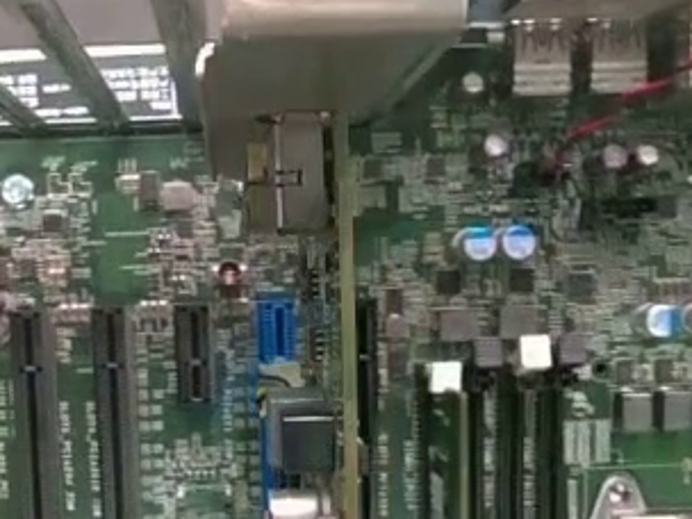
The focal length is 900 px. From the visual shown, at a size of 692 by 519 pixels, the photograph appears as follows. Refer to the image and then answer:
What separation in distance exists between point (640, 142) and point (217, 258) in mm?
109

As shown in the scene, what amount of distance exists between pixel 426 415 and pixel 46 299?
0.101 meters

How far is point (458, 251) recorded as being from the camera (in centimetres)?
23.1

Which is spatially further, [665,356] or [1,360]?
[665,356]

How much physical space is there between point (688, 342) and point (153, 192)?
0.463ft

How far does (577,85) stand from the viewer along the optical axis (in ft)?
0.744

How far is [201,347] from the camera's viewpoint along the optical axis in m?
0.215

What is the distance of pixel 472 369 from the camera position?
0.219 meters

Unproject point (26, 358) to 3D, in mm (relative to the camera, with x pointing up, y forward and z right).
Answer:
(-24, 212, -79)

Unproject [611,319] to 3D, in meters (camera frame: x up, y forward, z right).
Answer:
(-0.016, 0.238, 0.067)

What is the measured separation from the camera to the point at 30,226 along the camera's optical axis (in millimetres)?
220

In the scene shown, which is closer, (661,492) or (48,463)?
(48,463)

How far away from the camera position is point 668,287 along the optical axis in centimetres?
24.0

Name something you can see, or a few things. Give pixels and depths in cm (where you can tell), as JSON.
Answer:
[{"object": "green motherboard", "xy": [162, 272], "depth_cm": 22.4}, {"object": "gpu", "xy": [342, 501]}]

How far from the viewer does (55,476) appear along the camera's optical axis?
216 mm

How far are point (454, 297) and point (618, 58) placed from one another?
0.066 metres

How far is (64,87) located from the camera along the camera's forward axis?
0.179 metres
